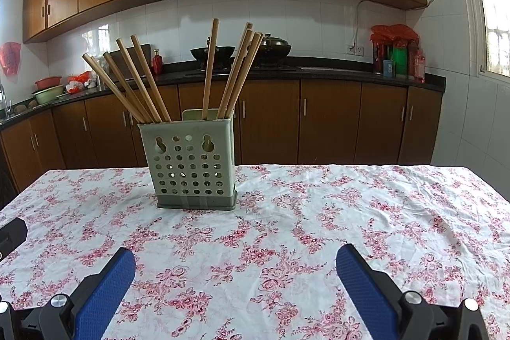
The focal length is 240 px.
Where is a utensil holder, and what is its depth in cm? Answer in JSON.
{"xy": [189, 154], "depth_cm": 32.9}
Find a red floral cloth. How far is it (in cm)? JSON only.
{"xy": [237, 328], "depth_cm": 19.4}
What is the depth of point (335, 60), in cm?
171.7
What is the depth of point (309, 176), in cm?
45.4
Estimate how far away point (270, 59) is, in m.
1.50
